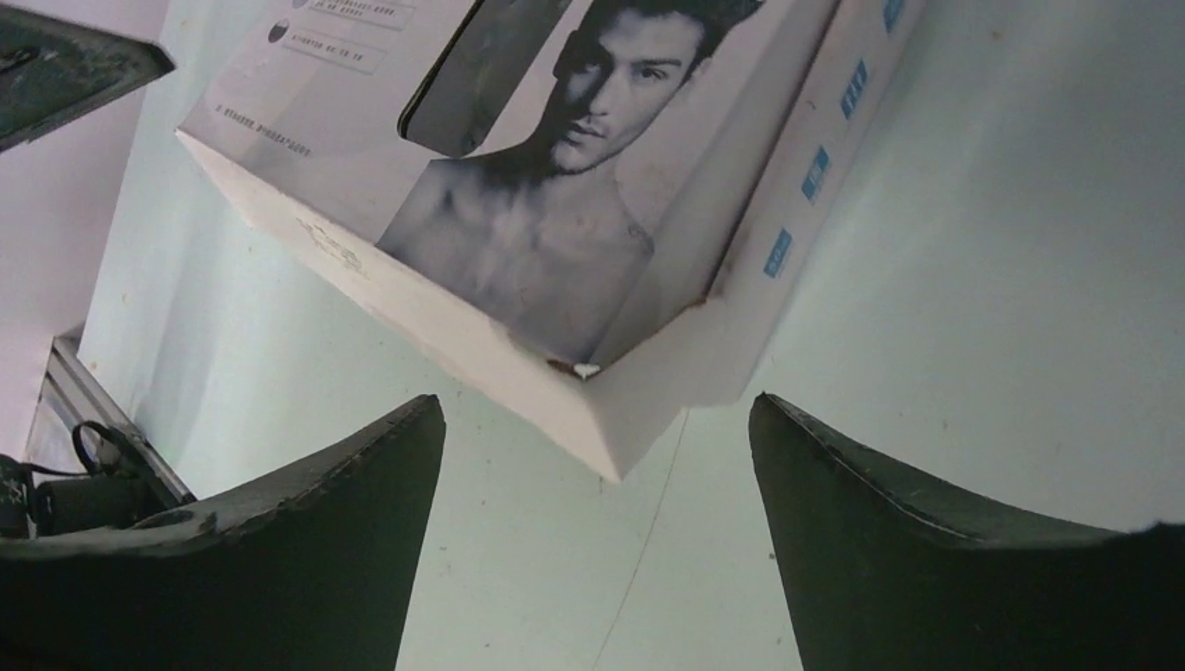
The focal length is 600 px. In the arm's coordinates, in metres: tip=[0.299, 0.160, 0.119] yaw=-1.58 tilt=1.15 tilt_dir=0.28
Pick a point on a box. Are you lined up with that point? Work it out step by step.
Box: at (520, 174)
Where the gripper would land if it went straight down: (617, 409)
Offset right in the image ≈ -0.027 m
Offset up in the image ≈ 0.070 m
Image right, in the arm's axes = (cos(yaw), sin(yaw)) = (cos(-1.58), sin(-1.58)) = (-0.009, -1.000)
Image up, in the arm's axes = (-sin(yaw), cos(yaw)) = (1.000, -0.009)
Move = offset right × image right + offset up × image up = -0.027 × (-0.009, -1.000) + 0.070 × (1.000, -0.009) = (0.070, 0.026) m
New position = tip + move = (0.299, 0.160) + (0.070, 0.026) = (0.369, 0.186) m
Distance to move = √(0.070² + 0.026²) = 0.075 m
Lined up (within 0.02 m)? 0.075 ≥ 0.02, so no
